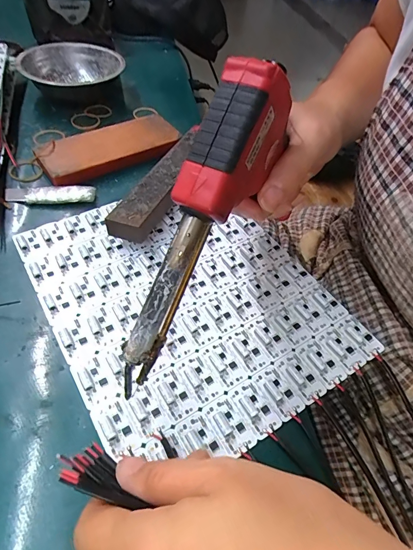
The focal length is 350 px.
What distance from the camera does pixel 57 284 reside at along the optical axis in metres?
0.279

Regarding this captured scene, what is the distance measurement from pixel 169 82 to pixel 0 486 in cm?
51.6

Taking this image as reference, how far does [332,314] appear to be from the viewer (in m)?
0.277

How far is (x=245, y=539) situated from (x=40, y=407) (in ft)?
0.511

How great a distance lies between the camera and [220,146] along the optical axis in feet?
0.575

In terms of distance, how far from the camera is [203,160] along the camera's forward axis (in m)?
0.177

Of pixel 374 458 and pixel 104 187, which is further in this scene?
pixel 104 187

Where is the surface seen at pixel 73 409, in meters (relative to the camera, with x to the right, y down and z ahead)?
(-0.083, 0.084, 0.221)

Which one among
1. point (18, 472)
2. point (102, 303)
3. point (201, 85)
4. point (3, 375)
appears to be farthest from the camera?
point (201, 85)

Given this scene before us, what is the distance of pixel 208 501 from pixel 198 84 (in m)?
0.666

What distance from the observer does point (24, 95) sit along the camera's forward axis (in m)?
0.452

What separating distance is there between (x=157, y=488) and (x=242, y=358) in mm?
112

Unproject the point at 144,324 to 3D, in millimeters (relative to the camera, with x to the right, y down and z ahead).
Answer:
(-33, 26, 187)

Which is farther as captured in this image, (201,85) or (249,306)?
(201,85)

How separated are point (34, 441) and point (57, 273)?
0.126 metres

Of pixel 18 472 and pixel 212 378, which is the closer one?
pixel 18 472

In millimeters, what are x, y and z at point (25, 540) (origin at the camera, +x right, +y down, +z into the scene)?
(-92, 134, 179)

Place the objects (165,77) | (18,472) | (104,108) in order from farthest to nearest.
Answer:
(165,77)
(104,108)
(18,472)

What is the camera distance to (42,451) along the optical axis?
20.4cm

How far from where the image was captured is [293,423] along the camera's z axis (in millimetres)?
224

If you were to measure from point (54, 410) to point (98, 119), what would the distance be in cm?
34.8

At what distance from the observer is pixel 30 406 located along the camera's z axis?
0.722ft

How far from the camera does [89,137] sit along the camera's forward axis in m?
0.380
